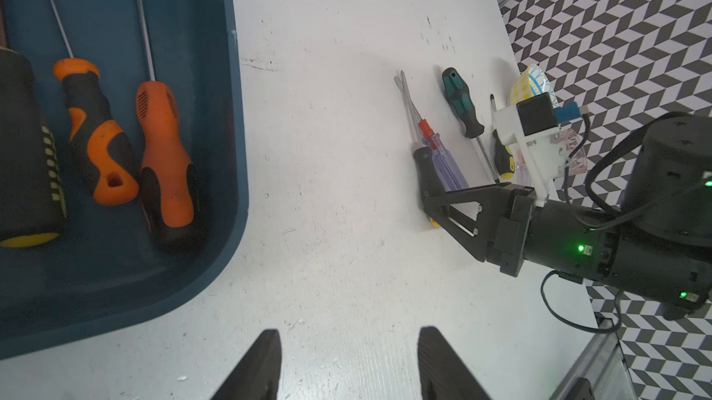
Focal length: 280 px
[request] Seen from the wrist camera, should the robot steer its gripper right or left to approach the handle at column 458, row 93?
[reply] right
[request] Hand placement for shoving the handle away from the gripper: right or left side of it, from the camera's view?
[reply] left
